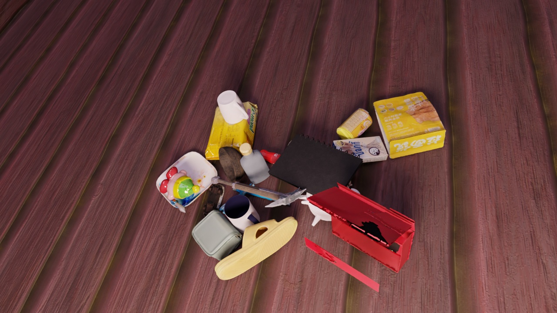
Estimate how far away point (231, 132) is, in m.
1.367
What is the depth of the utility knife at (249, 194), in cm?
124.4
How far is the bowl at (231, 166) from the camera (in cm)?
128.8
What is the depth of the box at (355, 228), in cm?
94.8
